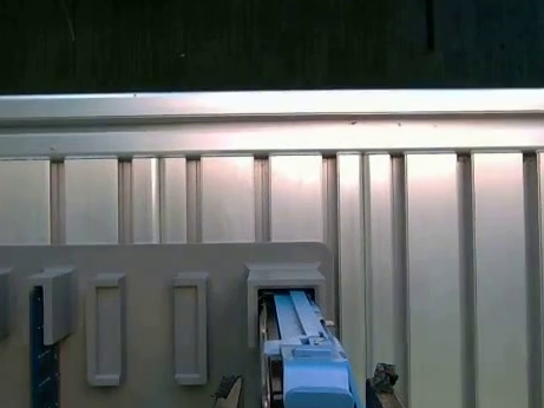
Compute the depth of point (17, 79) in camera coordinates. Give it in centimeters. 107.4 cm
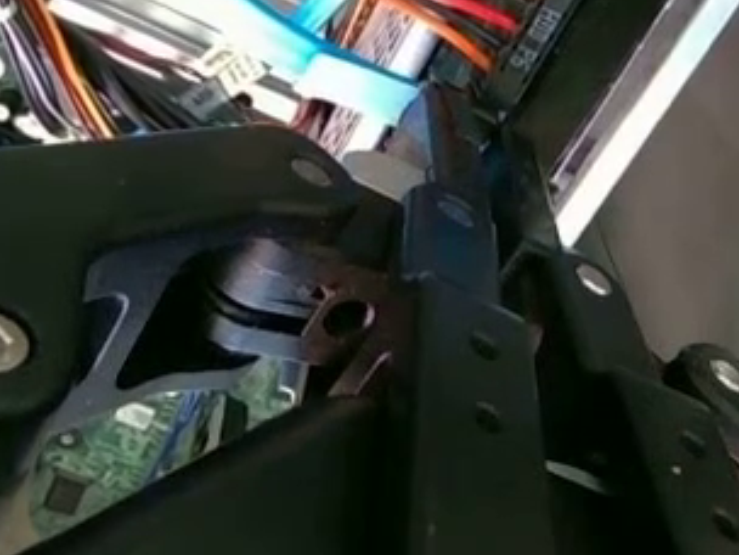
Compute the depth of point (283, 178) in camera coordinates. Give it in centimeters. 10.6 cm
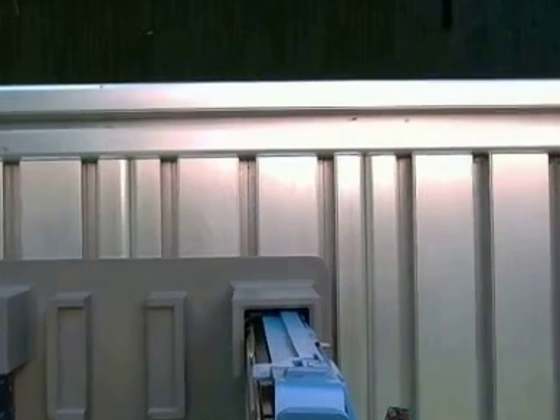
Compute the depth of point (58, 354) in camera coordinates. Give it in centimeters. 26.6 cm
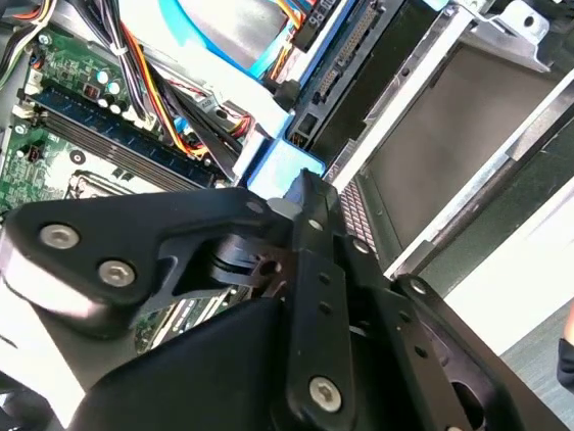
Compute the depth of point (110, 321) in camera coordinates. Give it in centimeters. 6.7 cm
